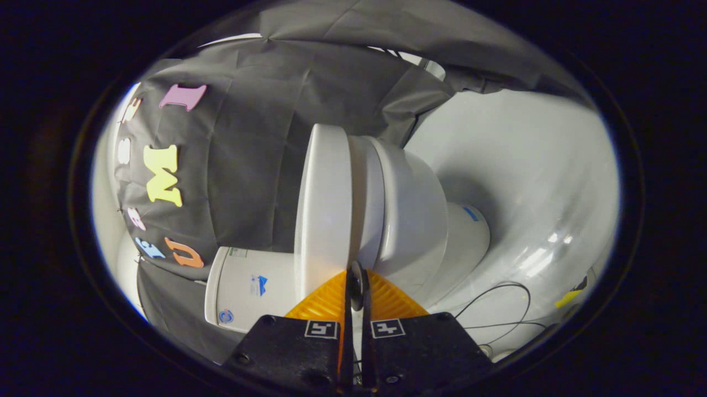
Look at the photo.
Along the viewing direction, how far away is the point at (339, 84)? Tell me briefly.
That's 66.6 centimetres.
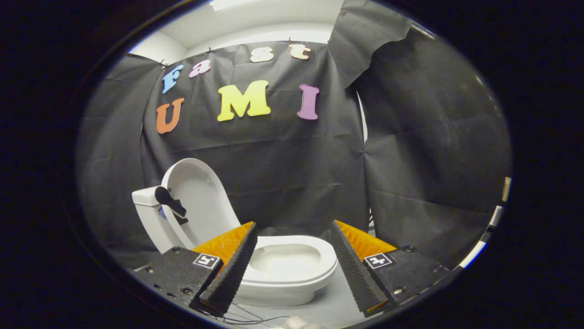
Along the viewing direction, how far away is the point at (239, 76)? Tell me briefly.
That's 89.2 centimetres.
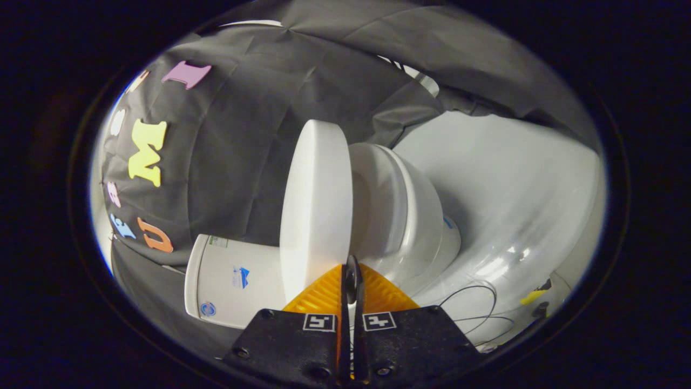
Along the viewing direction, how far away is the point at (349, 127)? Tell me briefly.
That's 89.2 centimetres.
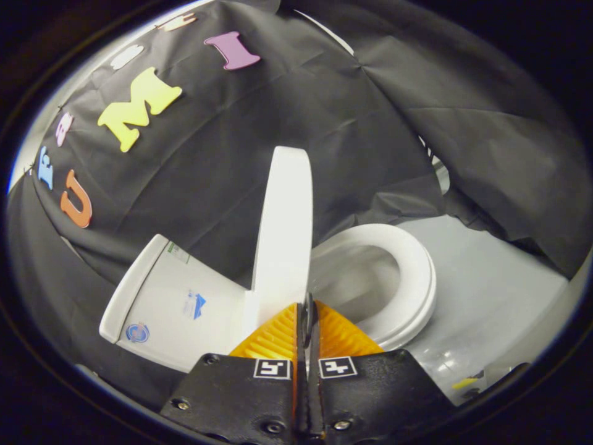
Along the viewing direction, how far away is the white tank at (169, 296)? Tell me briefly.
That's 34.5 centimetres.
